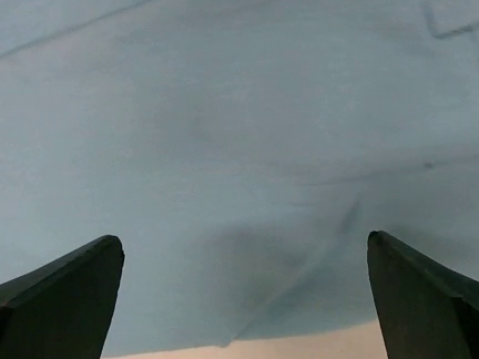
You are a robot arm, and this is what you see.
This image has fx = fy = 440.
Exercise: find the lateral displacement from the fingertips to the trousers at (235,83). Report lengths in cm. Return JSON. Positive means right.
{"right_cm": -0.6}
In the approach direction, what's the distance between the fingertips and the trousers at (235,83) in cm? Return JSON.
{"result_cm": 9.9}
